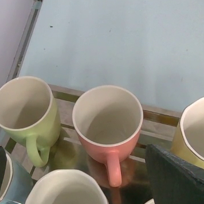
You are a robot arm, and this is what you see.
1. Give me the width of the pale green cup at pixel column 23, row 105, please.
72 mm
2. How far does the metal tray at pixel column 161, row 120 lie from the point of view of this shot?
382 mm
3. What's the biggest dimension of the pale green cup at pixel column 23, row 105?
106 mm
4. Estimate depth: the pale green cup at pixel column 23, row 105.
370 mm
